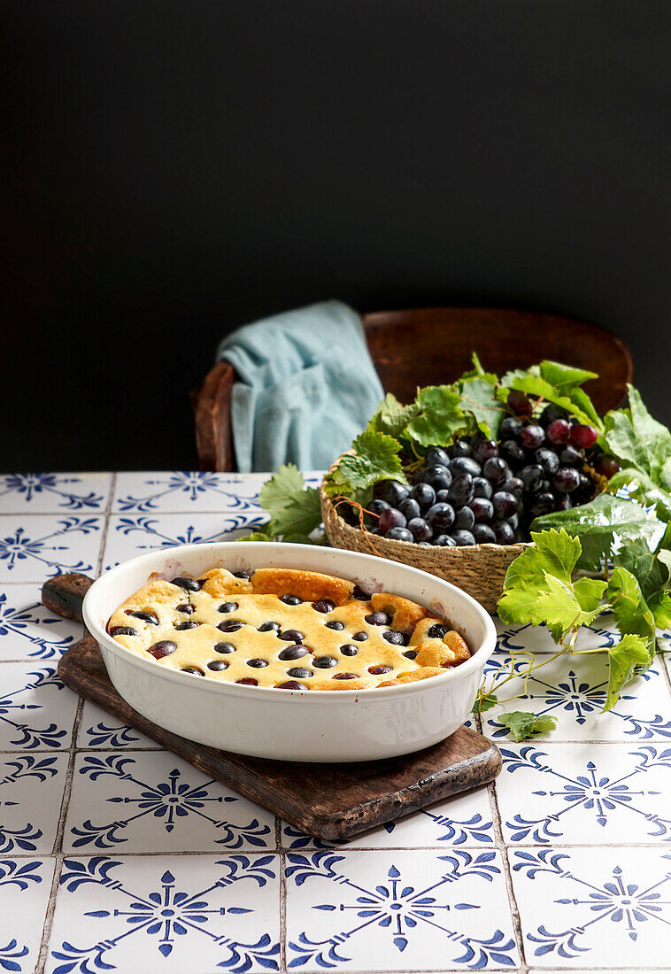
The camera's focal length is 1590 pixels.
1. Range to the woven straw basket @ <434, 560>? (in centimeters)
119.7 centimeters
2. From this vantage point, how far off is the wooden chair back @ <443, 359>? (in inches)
80.6 inches
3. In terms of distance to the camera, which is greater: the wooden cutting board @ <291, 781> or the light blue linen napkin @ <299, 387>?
the light blue linen napkin
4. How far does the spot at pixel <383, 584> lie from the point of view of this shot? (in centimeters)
112.5 centimeters
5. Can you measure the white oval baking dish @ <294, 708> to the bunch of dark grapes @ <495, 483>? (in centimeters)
33.5 centimeters
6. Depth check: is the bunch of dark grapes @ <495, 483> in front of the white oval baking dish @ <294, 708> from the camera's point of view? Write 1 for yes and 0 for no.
0
